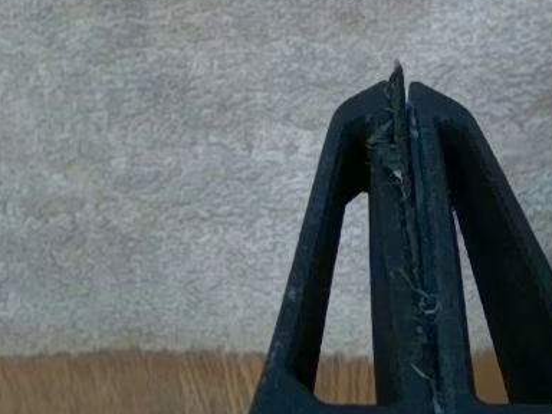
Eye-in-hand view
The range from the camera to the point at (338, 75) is 44.5 cm.
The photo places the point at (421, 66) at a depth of 43.8 cm.
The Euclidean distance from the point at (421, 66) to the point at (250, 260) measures 13.8 cm.
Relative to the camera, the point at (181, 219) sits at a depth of 49.0 cm.
